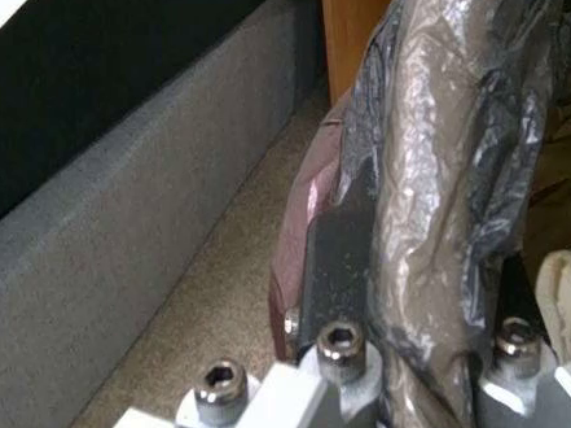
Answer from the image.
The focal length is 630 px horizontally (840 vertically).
Q: What's the z-distance of the spot at (193, 247) from the camera, in inches?
A: 28.7
Q: What's the z-distance of the spot at (114, 309) from the camera, in inches?
A: 25.3
Q: What's the z-distance of the spot at (78, 64) from the camera, in inches?
A: 21.1
Q: What's the z-distance of the spot at (176, 44) from the camera, in inches?
A: 24.4
Q: What's the z-distance of the spot at (240, 7) from the camera, in inches?
A: 26.8
Q: What's the z-distance of the spot at (170, 344) from the camera, in inches?
A: 26.2
Q: What's the camera's distance to the spot at (83, 52), in inches?
A: 21.2
Q: How long would a straight line from the spot at (176, 44) to the spot at (193, 247) be, in inches?
A: 7.3
